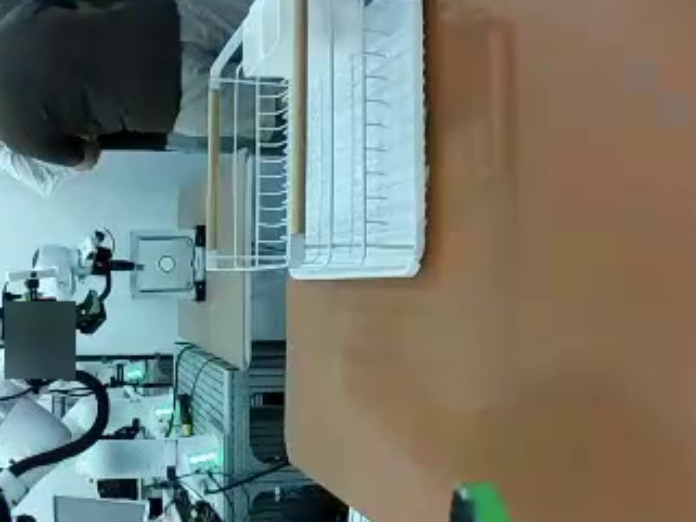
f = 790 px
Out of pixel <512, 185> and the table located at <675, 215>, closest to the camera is the table located at <675, 215>.
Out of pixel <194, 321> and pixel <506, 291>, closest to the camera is pixel <506, 291>.
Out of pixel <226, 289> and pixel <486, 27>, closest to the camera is pixel <486, 27>.
